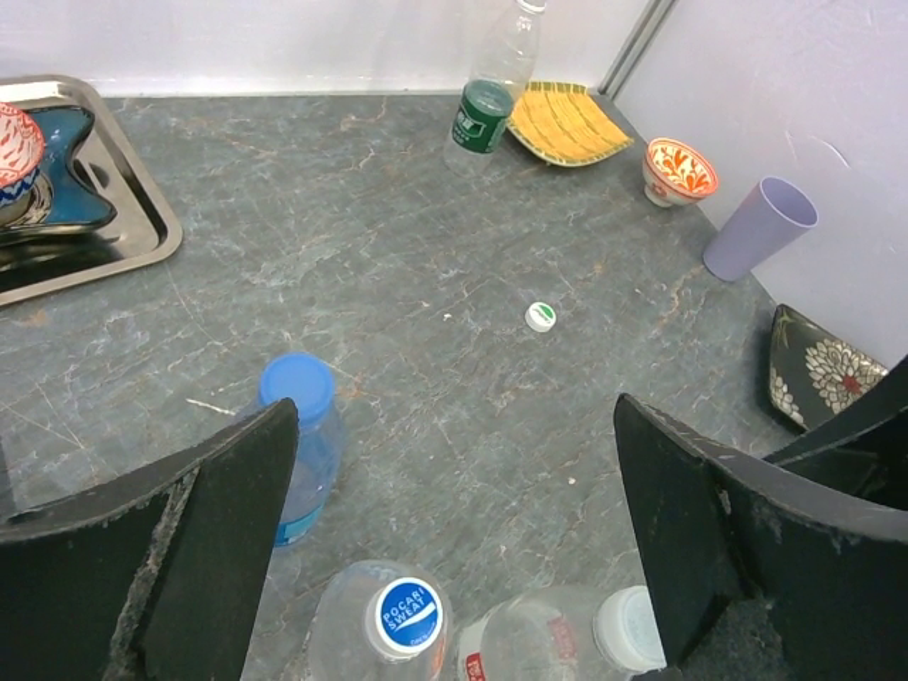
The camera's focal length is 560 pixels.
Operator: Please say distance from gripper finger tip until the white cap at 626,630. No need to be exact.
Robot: 15cm.
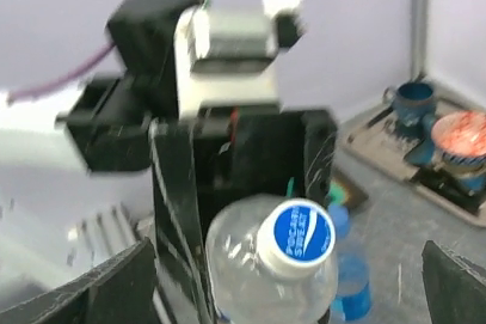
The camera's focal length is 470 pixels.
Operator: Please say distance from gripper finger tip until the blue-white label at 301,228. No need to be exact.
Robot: 4cm.
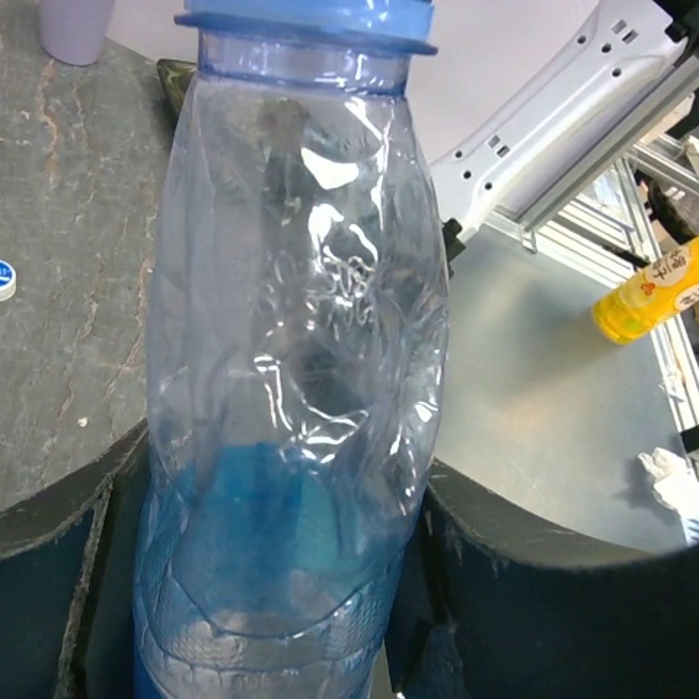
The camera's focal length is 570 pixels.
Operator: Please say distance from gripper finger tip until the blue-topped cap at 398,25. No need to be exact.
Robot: 10cm.
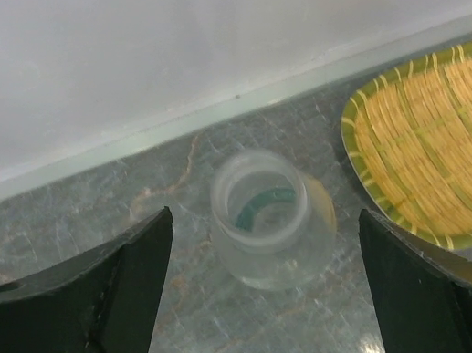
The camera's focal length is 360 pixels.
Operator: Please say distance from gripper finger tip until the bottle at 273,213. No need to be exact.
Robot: 3cm.
